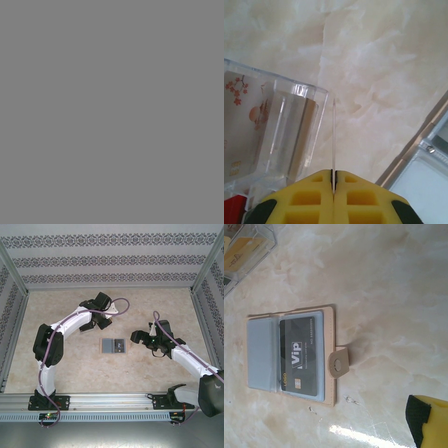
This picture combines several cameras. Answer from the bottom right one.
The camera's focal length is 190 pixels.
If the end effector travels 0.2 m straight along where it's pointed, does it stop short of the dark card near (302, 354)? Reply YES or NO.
NO
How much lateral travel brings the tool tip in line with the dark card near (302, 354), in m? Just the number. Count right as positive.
-0.010
